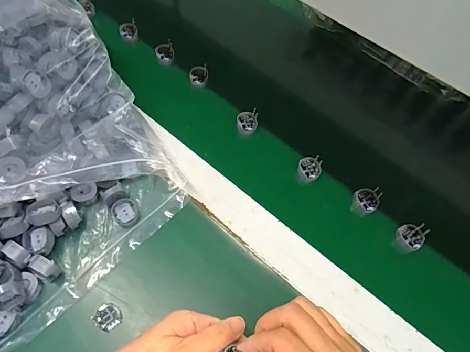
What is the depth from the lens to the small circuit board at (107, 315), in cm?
34.7
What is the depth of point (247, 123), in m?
0.460
